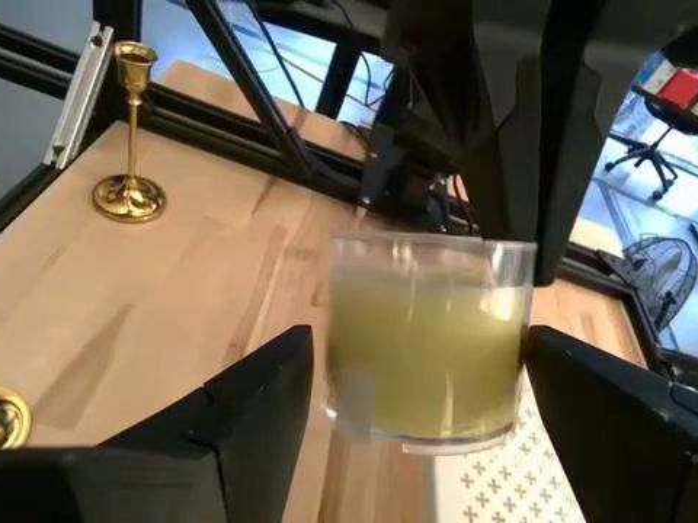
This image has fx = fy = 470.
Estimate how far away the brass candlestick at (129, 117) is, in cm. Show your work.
Actual span: about 16.6 cm
Edge pixels: (129, 41), (129, 221)
Span in the image = 221 - 41 = 180 px
Distance = focal length * actual span / span in the image = 470 * 16.6 / 180 = 43.3 cm
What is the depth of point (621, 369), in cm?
8.0
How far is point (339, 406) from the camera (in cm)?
10.3
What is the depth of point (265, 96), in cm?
52.6
